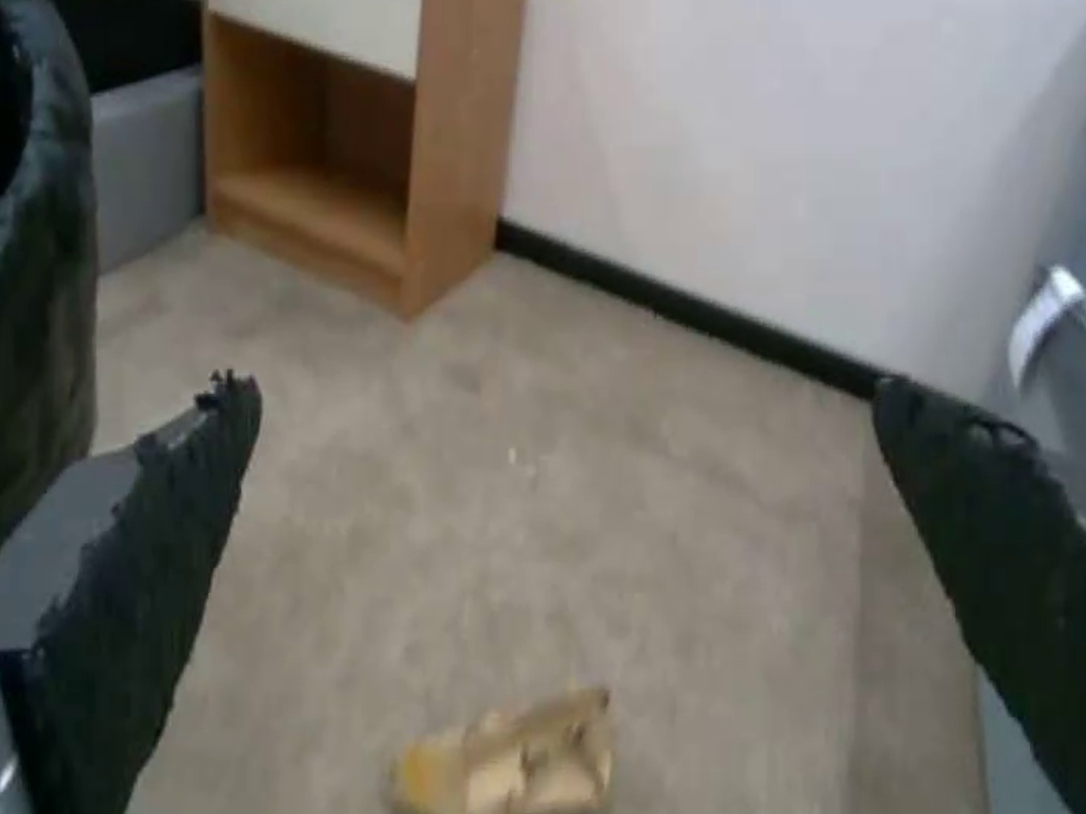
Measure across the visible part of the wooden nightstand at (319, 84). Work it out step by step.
Actual size ≈ 49.6 cm
Edges: (206, 73), (513, 105)
Size in pixels = √((513 - 206)² + (105 - 73)²) = 309 px
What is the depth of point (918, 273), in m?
1.147
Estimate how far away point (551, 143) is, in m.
1.338
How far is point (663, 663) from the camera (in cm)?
75.6
